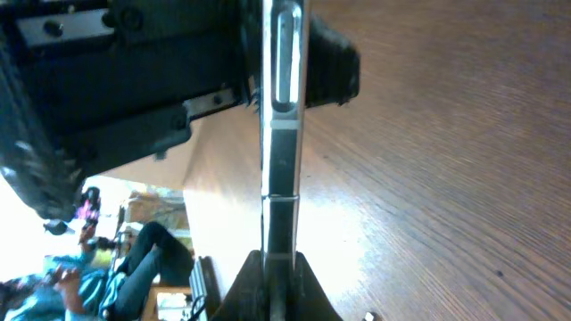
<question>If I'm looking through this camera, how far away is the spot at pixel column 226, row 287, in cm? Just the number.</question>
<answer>46.8</answer>
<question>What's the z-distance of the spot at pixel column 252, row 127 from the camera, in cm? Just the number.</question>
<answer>49.9</answer>
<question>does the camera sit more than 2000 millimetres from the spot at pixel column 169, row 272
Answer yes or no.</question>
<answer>no</answer>
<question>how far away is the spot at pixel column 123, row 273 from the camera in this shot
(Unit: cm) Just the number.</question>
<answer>129.7</answer>
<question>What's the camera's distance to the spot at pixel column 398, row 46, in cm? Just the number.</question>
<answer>26.0</answer>
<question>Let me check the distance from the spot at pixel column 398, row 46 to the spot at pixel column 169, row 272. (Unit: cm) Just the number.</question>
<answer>136.2</answer>
